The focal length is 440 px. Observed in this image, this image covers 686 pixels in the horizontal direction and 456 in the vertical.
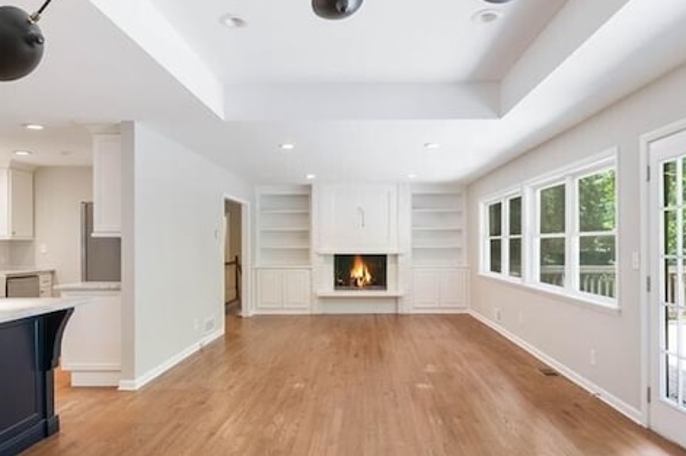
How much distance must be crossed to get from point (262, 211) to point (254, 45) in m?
5.41

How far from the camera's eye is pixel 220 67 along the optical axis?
369cm

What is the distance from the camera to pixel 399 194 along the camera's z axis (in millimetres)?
8048

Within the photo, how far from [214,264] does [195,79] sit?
3.16 meters

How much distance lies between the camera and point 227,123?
415cm

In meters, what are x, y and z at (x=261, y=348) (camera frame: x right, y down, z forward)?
(-1.01, 1.52, 5.49)

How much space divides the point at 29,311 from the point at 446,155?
4.43 metres

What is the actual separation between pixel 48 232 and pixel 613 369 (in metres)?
7.38

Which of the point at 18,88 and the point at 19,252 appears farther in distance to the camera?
the point at 19,252

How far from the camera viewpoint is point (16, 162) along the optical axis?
6.33m

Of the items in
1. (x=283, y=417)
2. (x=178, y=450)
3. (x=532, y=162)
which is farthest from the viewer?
(x=532, y=162)

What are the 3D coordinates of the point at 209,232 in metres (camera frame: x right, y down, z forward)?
(-1.73, 0.07, 5.84)

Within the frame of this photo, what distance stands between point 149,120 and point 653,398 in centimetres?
456

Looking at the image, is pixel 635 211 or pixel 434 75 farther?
pixel 434 75

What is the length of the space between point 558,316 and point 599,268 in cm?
71

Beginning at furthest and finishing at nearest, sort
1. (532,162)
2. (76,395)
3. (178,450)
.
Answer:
(532,162) > (76,395) > (178,450)

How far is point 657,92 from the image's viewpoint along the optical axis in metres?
2.89

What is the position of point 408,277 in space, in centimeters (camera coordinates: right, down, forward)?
(122, 93, 806)

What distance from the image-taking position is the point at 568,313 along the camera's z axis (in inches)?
159

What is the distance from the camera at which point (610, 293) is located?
11.9ft

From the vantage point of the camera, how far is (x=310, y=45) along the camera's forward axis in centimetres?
326

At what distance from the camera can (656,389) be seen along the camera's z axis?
2.81 m

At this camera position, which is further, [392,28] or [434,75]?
[434,75]
